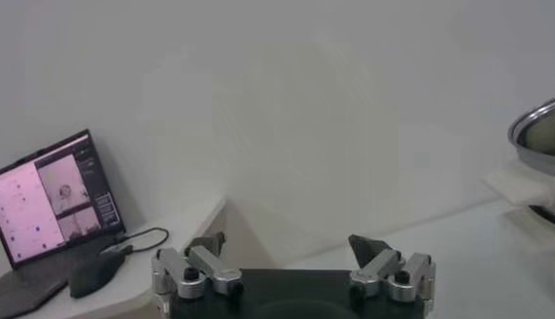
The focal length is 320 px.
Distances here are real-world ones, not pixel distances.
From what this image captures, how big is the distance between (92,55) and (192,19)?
24.3cm

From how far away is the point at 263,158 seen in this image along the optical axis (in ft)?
2.248

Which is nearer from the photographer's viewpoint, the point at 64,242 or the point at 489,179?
the point at 489,179

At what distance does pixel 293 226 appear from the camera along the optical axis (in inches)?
28.08

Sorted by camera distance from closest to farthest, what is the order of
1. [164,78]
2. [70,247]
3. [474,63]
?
1. [474,63]
2. [164,78]
3. [70,247]

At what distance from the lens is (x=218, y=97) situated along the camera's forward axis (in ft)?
2.192

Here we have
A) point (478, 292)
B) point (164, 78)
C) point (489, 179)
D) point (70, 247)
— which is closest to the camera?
point (489, 179)

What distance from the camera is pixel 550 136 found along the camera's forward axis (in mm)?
395

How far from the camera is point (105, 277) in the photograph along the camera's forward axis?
483 millimetres

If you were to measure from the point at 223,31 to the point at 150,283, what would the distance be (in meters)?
0.473

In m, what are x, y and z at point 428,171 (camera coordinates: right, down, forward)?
(0.303, 0.024, 0.642)

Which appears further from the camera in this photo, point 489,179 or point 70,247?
point 70,247

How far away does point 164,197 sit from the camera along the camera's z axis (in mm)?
744

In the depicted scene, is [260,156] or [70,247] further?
[70,247]

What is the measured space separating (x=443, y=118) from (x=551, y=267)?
0.294 meters

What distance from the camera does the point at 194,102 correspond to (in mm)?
678

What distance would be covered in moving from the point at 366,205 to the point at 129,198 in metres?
0.549

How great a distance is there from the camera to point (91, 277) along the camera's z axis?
0.474 m

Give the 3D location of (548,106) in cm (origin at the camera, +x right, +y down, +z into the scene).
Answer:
(33.9, -6.6, 39.7)

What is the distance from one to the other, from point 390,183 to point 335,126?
0.533 feet

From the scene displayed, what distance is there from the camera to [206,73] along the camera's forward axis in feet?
2.162

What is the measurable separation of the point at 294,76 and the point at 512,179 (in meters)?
0.417

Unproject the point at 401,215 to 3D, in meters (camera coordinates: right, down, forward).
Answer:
(0.261, 0.117, 0.671)
